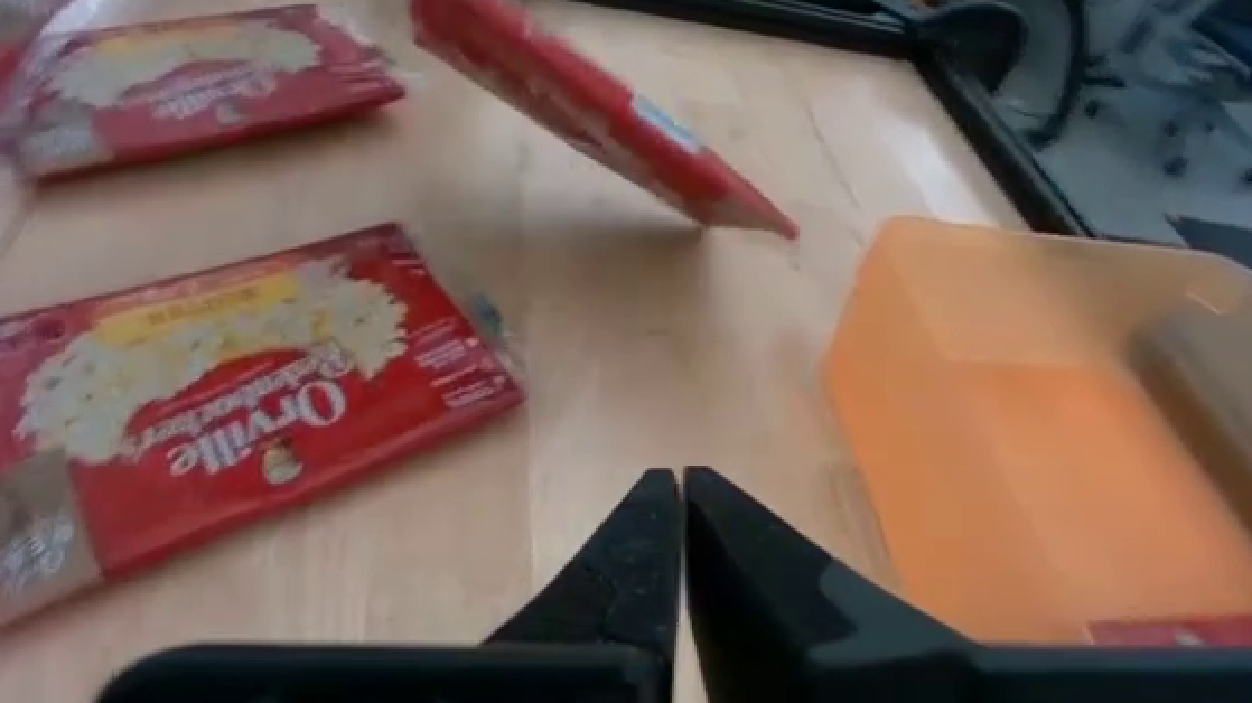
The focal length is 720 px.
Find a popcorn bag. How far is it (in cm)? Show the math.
Position in the image: (151, 90)
Edges: (24, 112), (381, 50)
Size in pixels = sqrt((381 - 24)^2 + (112 - 50)^2) = 362 px
Real size: about 15.5 cm
Distance from the camera = focal length * real size / size in pixels = 720 * 15.5 / 362 = 30.8 cm
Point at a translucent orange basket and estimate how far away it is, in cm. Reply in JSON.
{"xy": [1073, 377], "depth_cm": 33.5}
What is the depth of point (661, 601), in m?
0.065
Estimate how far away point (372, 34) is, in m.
0.406
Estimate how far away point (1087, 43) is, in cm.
264.5
